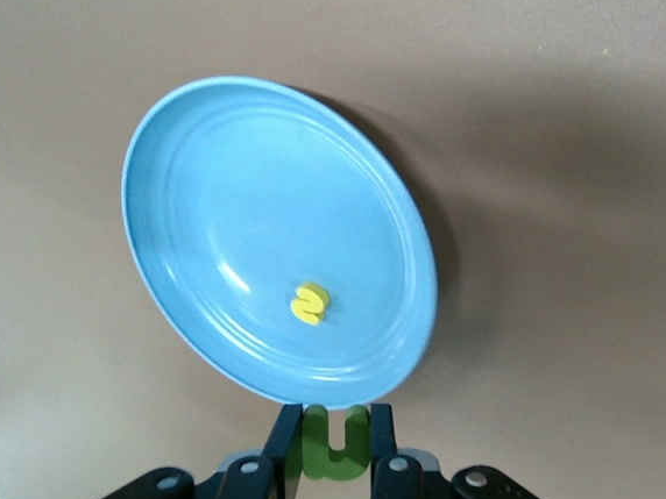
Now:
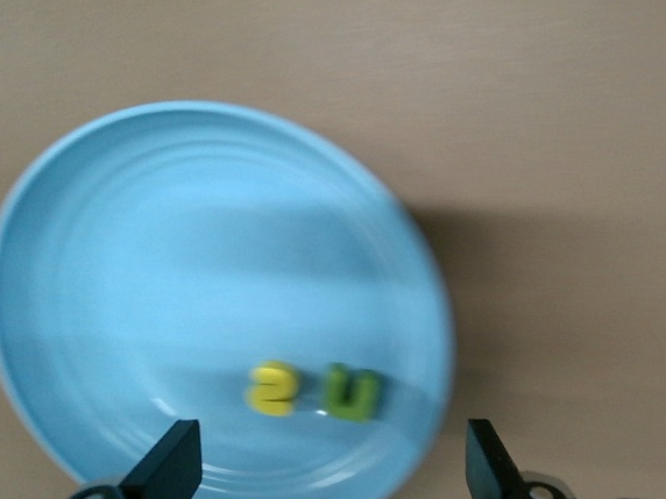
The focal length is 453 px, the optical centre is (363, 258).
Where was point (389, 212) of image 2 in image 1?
[405, 203]
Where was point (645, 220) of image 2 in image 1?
[639, 253]
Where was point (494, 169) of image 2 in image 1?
[510, 179]
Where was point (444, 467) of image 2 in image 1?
[428, 391]
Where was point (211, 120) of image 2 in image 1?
[282, 101]
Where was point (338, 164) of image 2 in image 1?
[372, 157]
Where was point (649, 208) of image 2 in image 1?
[645, 243]
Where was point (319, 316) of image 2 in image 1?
[349, 262]
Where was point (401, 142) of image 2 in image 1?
[434, 140]
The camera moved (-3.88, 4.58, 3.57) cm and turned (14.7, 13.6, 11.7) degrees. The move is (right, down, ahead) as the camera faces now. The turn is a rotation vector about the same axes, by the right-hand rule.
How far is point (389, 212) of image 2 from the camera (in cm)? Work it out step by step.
In image 1: (405, 203)
Lens distortion: small
Corrected for the turn = (405, 203) rotated by (-14.7, -13.6, -11.7) degrees = (297, 323)
Parallax in y = 323 - 212 = 111 px
Pixels from centre = 323 - 258 = 65 px
Depth = (focal length * move down - pixels from centre * move ahead) / parallax = (453 * 4.58 - 65 * 3.57) / 111 = (2074.74 - 232.05) / 111 = 1842.69 / 111 = 16.6 cm
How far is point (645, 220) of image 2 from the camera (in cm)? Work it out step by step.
In image 1: (639, 253)
Lens distortion: small
Corrected for the turn = (639, 253) rotated by (-14.7, -13.6, -11.7) degrees = (516, 324)
Parallax in x = 516 - 645 = -129 px
Pixels from centre = 516 - 363 = 153 px
Depth = (focal length * move right - pixels from centre * move ahead) / parallax = (453 * (-3.88) - 153 * 3.57) / (-129) = (-1757.64 - 546.21) / (-129) = -2303.85 / (-129) = 17.9 cm
